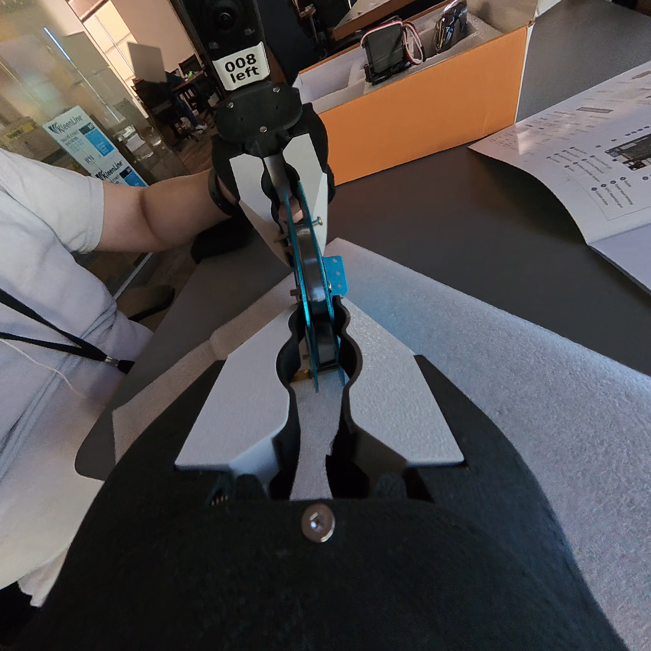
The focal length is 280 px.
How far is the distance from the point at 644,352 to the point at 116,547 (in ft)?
0.73

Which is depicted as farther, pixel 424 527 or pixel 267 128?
pixel 267 128

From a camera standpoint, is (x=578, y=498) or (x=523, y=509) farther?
(x=578, y=498)

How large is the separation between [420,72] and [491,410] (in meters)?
0.33

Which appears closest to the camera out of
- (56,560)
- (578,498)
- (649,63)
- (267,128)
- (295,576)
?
(295,576)

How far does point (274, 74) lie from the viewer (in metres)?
2.05

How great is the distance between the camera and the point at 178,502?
0.06 meters

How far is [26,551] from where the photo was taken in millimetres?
284

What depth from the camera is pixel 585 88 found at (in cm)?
31.1

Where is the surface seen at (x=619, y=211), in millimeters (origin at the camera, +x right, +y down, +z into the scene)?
(199, -77, 193)

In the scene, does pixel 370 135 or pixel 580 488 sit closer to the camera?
pixel 580 488

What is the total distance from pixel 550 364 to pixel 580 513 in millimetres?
70

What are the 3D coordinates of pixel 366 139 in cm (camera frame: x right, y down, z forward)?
(4.8, -22.4, 33.9)

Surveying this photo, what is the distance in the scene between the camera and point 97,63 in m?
2.46

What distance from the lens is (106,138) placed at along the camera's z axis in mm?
2348

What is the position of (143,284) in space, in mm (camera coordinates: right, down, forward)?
(-1469, -326, 2234)

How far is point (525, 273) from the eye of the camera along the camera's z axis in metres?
0.20

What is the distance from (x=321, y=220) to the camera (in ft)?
0.65

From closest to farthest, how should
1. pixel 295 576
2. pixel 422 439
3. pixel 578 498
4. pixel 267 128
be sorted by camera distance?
pixel 295 576
pixel 422 439
pixel 578 498
pixel 267 128

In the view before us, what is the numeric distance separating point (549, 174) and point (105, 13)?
786.6cm

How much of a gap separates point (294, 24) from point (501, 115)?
6.507ft

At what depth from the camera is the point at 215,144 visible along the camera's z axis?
228 millimetres

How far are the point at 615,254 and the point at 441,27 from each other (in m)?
0.39
